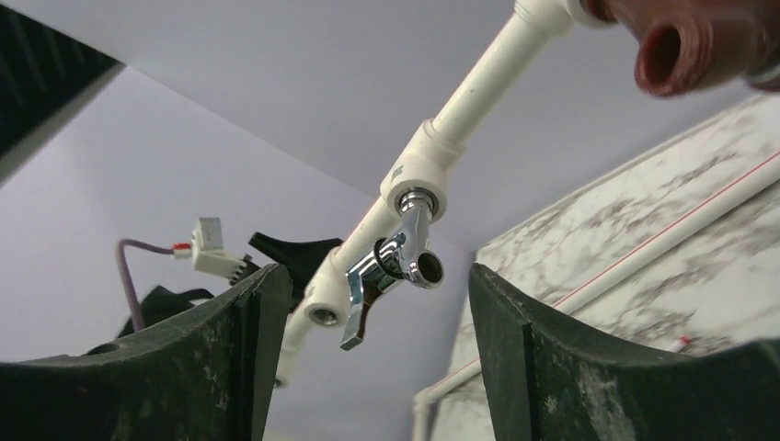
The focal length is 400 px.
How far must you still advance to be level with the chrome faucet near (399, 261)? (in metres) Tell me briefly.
Still 0.038m.
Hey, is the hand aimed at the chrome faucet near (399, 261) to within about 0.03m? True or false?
False
